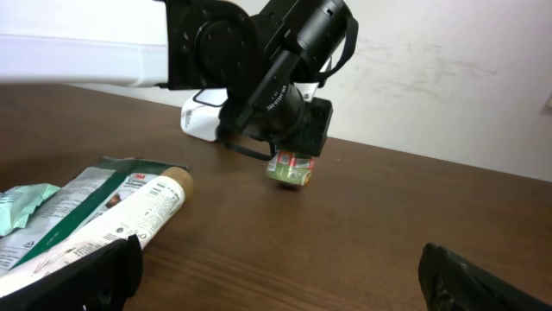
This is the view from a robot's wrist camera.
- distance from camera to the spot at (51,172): 0.408 m
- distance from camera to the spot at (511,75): 0.493 m
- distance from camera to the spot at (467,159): 0.572 m
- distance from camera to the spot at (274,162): 0.391 m
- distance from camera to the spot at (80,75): 0.161 m
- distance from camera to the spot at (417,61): 0.521 m
